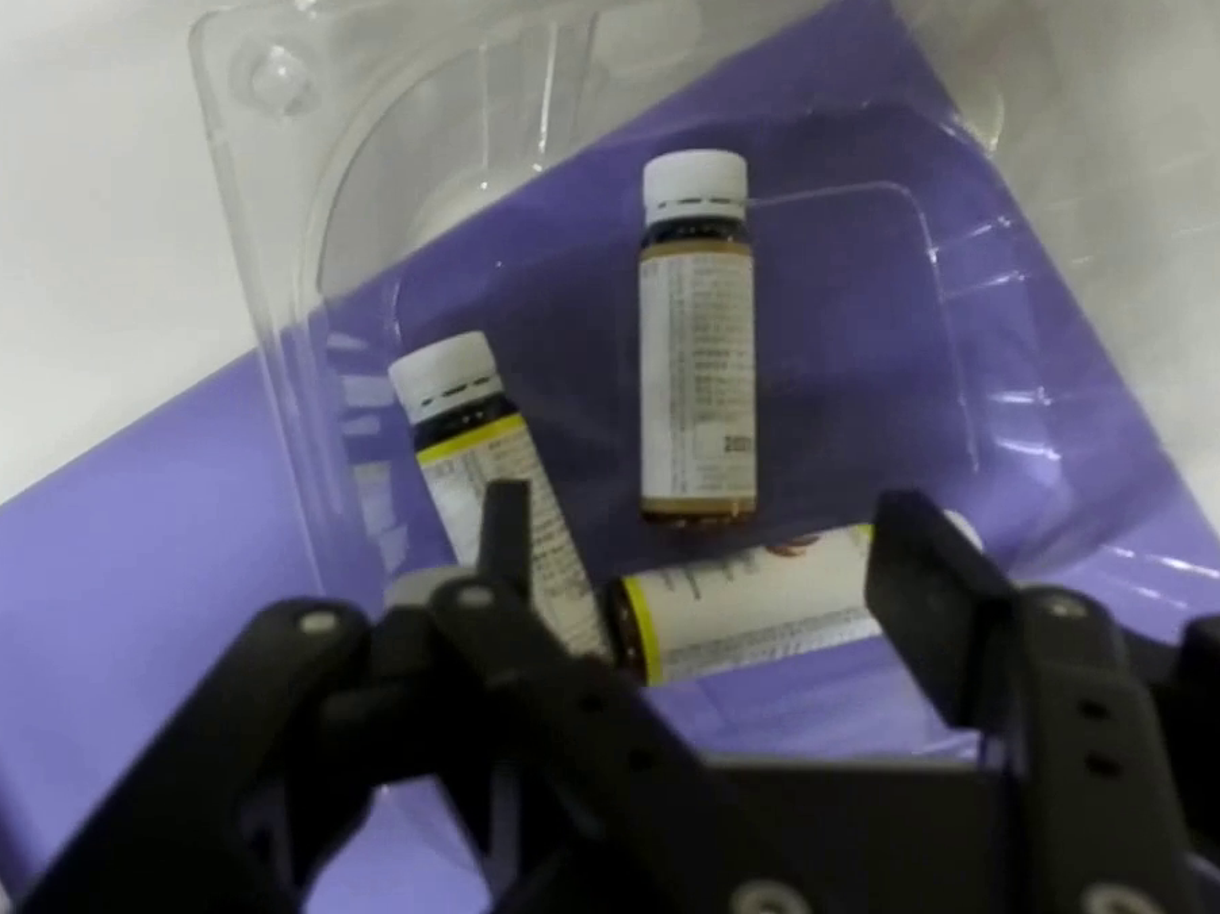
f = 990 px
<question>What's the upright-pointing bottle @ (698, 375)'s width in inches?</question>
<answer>1 inch</answer>
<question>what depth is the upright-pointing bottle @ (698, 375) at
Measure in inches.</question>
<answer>8 inches</answer>
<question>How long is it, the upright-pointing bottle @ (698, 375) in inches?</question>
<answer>3 inches</answer>
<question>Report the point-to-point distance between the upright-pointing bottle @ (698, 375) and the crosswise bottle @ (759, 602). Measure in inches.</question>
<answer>2 inches</answer>
